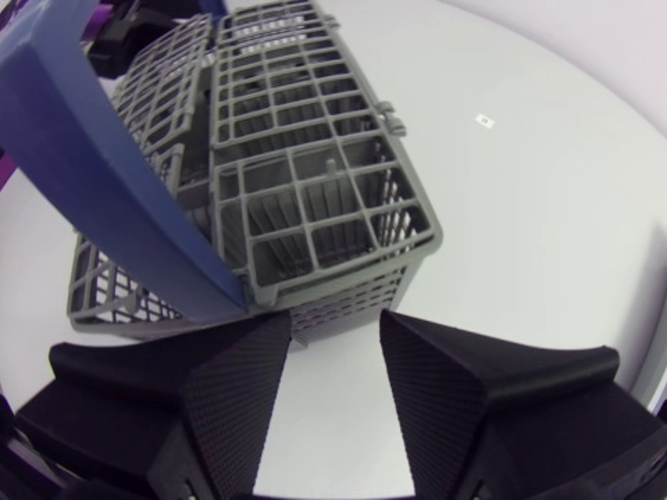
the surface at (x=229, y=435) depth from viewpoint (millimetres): 72
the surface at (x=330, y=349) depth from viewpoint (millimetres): 201
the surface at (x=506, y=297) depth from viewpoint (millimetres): 202
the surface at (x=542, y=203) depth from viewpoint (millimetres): 229
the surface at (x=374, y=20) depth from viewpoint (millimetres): 368
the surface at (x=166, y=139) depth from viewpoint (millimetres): 123
